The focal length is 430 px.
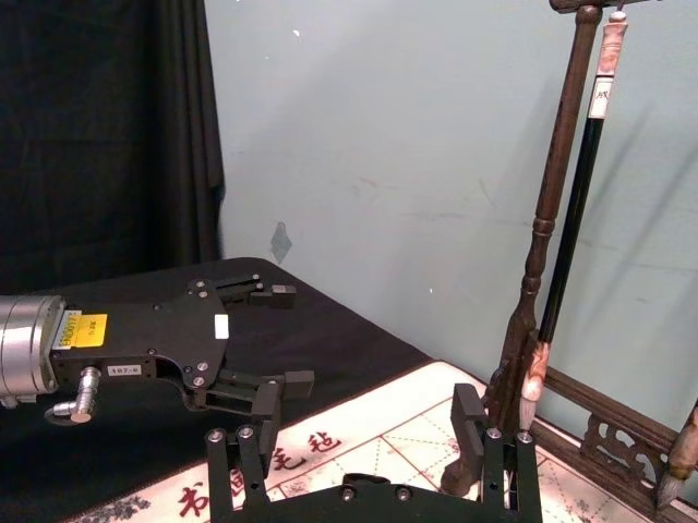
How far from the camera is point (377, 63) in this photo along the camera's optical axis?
504mm

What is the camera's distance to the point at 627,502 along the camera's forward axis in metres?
0.259

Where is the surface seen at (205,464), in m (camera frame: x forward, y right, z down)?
(0.320, -0.109, 0.152)

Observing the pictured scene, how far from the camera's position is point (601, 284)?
0.365m

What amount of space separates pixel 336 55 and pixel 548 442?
49.5 centimetres

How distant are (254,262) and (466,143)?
1.389 feet

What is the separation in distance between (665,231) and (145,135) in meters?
0.810

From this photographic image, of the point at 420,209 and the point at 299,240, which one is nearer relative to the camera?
the point at 420,209

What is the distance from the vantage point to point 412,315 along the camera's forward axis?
526mm

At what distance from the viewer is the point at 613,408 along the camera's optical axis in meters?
0.262

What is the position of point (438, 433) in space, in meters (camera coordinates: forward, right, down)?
(0.375, 0.078, 0.149)

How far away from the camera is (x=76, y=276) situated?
0.778 m

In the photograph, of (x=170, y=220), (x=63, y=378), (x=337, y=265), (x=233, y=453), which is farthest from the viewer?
(x=170, y=220)

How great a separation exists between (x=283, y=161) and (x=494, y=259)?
394mm

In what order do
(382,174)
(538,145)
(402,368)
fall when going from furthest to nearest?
(382,174), (402,368), (538,145)

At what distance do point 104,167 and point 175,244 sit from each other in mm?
184

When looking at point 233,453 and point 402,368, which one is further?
point 402,368

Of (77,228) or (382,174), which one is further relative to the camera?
(77,228)

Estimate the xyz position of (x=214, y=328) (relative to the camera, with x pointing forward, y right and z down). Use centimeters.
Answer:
(26.7, -8.5, 4.1)

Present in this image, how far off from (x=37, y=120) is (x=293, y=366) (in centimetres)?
59.5

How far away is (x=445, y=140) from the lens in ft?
1.497

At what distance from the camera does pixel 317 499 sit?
102mm

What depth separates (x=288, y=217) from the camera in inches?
27.83
